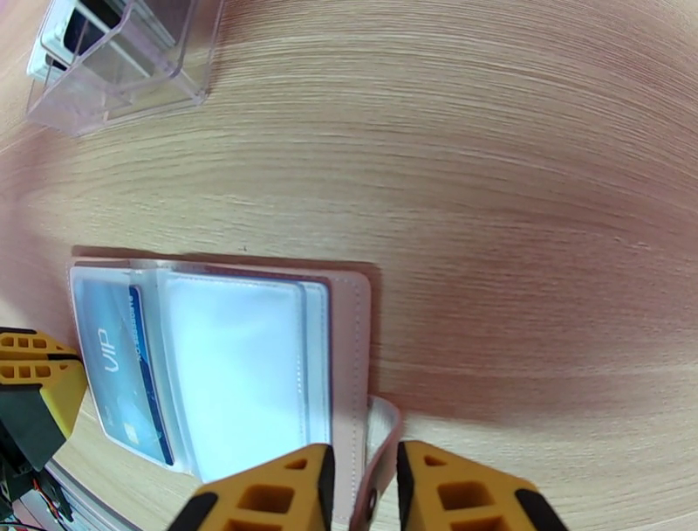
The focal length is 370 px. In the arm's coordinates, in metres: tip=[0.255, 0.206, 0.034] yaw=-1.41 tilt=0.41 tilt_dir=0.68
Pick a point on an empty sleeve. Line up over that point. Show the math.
Empty sleeve: at (235, 366)
Where the gripper would land: (386, 410)
Gap right in the picture ≈ -0.053 m
Gap up in the picture ≈ 0.013 m
Picture right, in the arm's axes = (cos(yaw), sin(yaw)) = (cos(-1.41), sin(-1.41)) = (0.160, -0.987)
Picture up, in the arm's axes = (-sin(yaw), cos(yaw)) = (0.987, 0.160)
Move = gap right × picture right + gap up × picture up = -0.053 × (0.160, -0.987) + 0.013 × (0.987, 0.160) = (0.004, 0.054) m
New position = tip + move = (0.255, 0.206) + (0.004, 0.054) = (0.259, 0.260) m
Length of the move = √(0.004² + 0.054²) = 0.054 m
Lined up before the move (within 0.02 m)? 0.054 ≥ 0.02, so no
